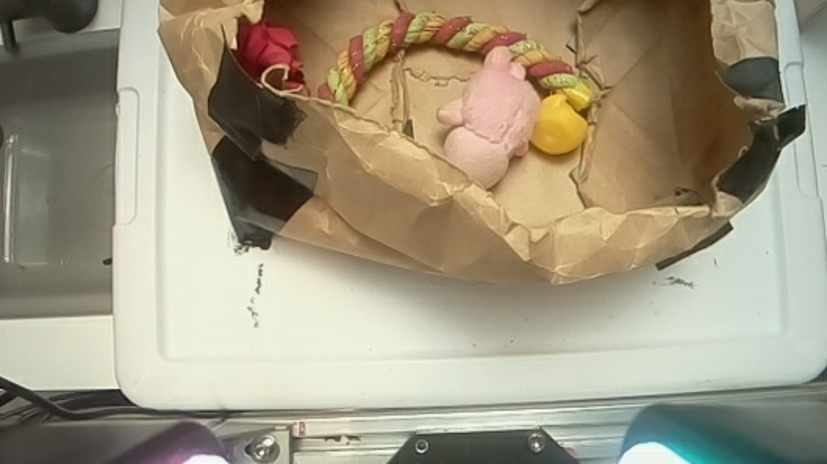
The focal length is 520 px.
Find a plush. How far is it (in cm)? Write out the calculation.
Position in the image: (488, 121)
Opposite edges: (463, 92), (527, 147)
Span in the image = √((527 - 463)² + (147 - 92)²) = 84 px
Physical span ≈ 4.5 cm
Distance from the camera = focal length × physical span / span in the image = 520 × 4.5 / 84 = 27.9 cm
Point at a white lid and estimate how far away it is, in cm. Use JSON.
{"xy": [469, 333], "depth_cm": 29.0}
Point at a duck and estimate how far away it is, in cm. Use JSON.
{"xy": [558, 127], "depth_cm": 27.6}
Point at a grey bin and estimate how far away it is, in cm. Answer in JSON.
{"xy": [16, 188], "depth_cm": 31.1}
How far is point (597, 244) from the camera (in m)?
0.193
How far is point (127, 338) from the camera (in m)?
0.293
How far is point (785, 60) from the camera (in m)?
0.295
